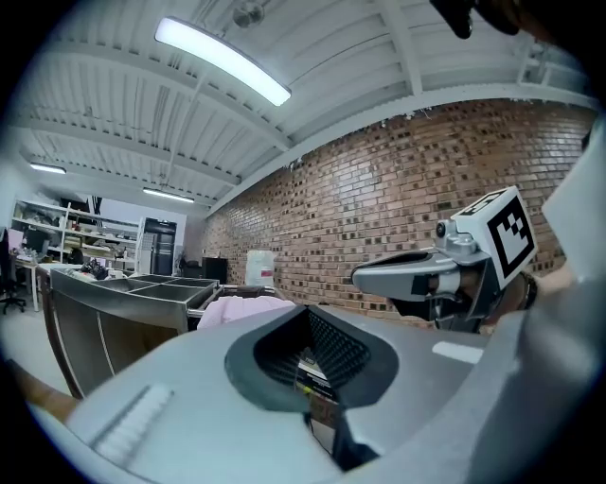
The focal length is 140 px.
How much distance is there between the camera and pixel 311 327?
0.093 meters

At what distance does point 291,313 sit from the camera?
9.0 centimetres

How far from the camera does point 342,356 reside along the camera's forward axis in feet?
0.202

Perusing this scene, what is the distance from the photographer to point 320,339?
81 mm

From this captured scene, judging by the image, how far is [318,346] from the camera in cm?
8.3

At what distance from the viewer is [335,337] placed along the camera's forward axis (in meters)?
0.068
